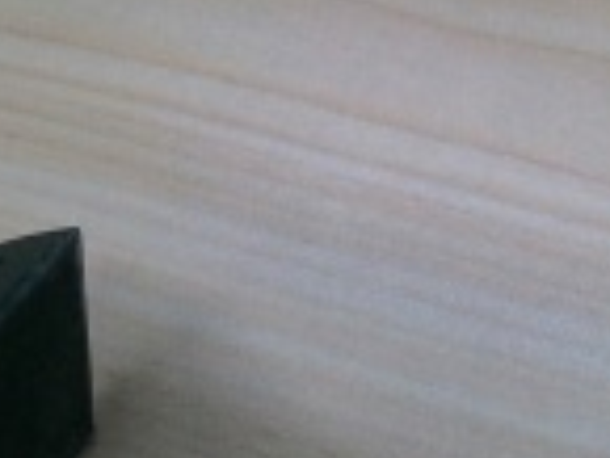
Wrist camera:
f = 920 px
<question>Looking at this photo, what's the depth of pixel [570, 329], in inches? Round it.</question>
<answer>about 4 inches</answer>
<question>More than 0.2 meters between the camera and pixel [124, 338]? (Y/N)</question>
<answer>N</answer>
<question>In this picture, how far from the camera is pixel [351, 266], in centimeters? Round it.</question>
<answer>about 11 centimeters</answer>
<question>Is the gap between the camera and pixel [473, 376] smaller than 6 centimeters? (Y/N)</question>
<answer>N</answer>
